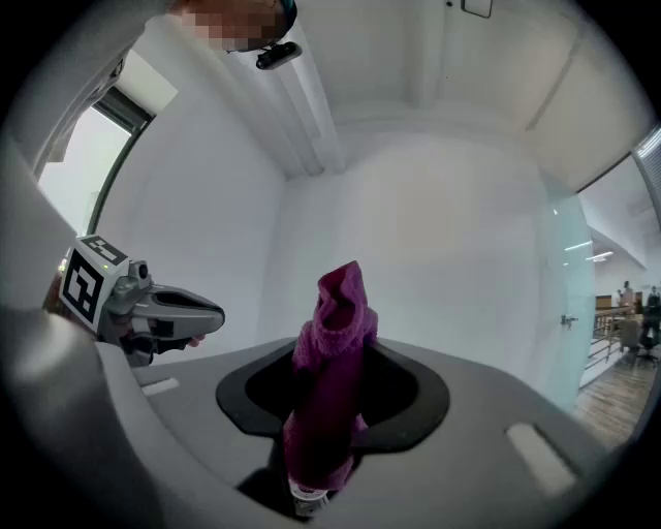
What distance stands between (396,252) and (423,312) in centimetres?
40.7

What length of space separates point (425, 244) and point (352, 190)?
2.124 ft

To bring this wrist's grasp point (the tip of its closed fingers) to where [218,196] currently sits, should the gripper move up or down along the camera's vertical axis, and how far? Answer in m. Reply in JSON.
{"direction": "up", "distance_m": 0.417}

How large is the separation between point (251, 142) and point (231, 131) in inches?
7.20

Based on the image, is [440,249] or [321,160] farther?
[321,160]

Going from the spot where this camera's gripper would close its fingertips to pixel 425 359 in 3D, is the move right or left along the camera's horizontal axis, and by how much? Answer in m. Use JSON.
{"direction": "right", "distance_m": 0.052}

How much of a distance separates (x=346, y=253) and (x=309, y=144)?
33.80 inches

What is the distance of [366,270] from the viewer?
3.224ft

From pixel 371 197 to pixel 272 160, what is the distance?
0.863 meters

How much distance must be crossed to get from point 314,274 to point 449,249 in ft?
2.995

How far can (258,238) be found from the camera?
1082 millimetres

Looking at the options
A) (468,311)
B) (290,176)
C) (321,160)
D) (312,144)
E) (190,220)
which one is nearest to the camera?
(190,220)

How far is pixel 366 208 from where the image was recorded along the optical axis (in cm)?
106.1

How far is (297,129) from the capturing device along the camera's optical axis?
868 mm

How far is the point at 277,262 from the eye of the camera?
1185 mm

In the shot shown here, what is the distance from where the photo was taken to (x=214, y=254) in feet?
2.419

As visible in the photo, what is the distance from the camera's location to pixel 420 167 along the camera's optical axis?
39.00 inches

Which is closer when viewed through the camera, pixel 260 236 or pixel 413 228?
pixel 413 228

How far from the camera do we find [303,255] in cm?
113.3

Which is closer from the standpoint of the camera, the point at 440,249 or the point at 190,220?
the point at 190,220

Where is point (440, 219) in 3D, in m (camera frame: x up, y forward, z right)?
(0.282, 0.894, 0.725)

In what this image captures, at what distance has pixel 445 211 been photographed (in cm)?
89.1

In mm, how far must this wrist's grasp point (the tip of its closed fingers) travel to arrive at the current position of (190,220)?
858

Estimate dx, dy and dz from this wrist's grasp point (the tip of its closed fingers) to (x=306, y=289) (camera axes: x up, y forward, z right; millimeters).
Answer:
(-143, 969, -169)

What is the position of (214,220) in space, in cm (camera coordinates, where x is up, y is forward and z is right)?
(22.5, 71.8, -63.7)

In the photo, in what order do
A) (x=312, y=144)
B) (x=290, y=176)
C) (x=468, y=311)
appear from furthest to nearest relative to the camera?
(x=290, y=176)
(x=312, y=144)
(x=468, y=311)

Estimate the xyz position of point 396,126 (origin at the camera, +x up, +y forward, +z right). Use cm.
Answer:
(127.2, 112.8, 60.8)
